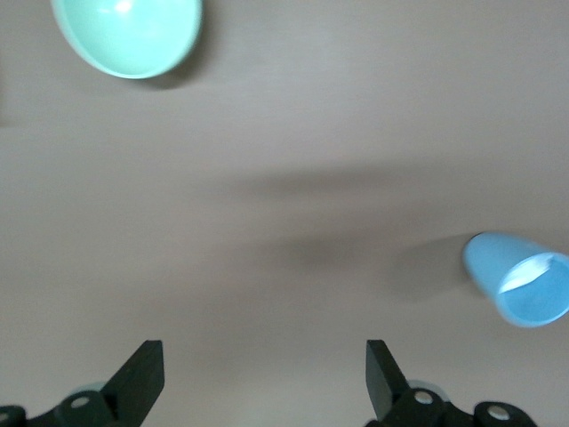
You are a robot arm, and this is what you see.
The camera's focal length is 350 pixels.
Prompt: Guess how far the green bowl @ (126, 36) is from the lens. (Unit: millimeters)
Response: 366 millimeters

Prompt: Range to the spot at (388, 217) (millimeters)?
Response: 427 millimeters

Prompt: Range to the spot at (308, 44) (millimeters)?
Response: 373 millimeters

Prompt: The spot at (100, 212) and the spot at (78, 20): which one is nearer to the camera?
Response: The spot at (78, 20)

